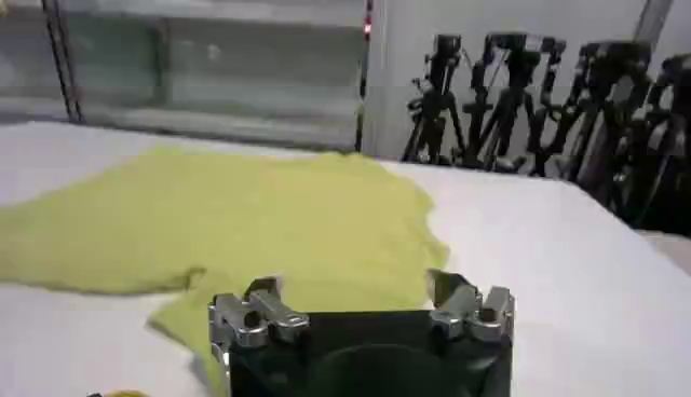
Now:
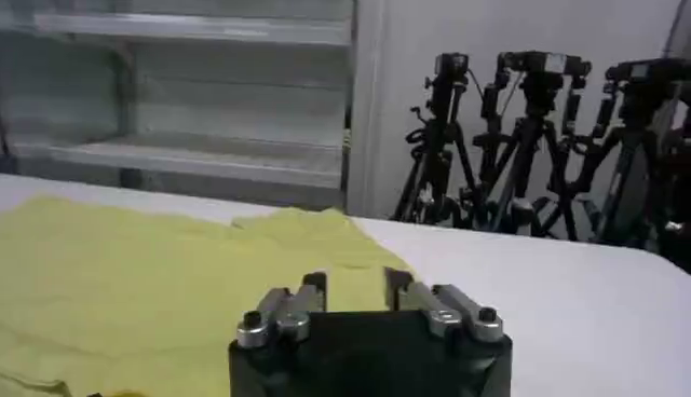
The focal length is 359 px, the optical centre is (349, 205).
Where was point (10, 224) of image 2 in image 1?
[152, 159]
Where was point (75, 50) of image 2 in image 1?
[123, 26]
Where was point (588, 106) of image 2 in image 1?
[563, 79]
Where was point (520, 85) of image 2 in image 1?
[505, 61]
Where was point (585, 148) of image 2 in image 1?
[560, 116]
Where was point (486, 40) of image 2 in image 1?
[480, 19]
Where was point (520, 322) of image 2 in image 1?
[474, 208]
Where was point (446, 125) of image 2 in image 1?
[441, 96]
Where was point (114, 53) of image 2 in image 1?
[154, 29]
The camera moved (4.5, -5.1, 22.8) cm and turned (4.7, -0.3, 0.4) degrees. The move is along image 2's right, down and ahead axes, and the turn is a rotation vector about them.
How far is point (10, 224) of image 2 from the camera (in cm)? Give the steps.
In image 1: (152, 159)
Lens distortion: small
Without the rotation = (152, 159) rotated by (-4.7, 0.3, -0.4) degrees = (156, 190)
Shift in x = 156 - 10 = 146 px
Pixels from centre = 156 - 349 = -193 px
Depth = (focal length * move right - pixels from centre * move ahead) / shift = (359 * 4.5 - (-193) * 22.8) / 146 = (1615.5 - (-4400.4)) / 146 = 6015.9 / 146 = 41.2 cm
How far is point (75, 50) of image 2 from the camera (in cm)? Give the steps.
In image 1: (123, 26)
Lens distortion: small
Without the rotation = (123, 26) rotated by (-4.7, 0.3, -0.4) degrees = (133, 63)
Shift in x = 133 - 75 = 58 px
Pixels from centre = 133 - 349 = -216 px
Depth = (focal length * move right - pixels from centre * move ahead) / shift = (359 * 4.5 - (-216) * 22.8) / 58 = (1615.5 - (-4924.8)) / 58 = 6540.3 / 58 = 112.8 cm
